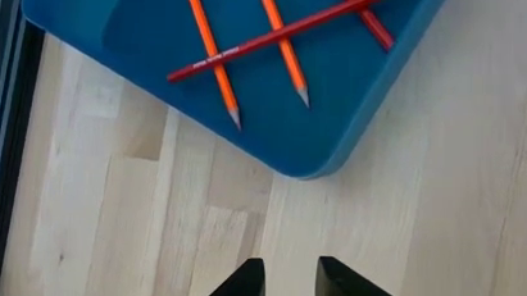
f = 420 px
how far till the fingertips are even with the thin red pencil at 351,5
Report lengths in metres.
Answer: Close to 0.194m.
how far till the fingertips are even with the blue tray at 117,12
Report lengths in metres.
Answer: Close to 0.282m.
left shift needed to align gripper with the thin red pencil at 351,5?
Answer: no
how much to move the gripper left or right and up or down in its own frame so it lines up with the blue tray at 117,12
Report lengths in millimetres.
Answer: Shift 123mm left and 90mm up.
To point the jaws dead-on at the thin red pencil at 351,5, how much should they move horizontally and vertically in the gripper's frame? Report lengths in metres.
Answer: Shift 0.053m right and 0.085m up.
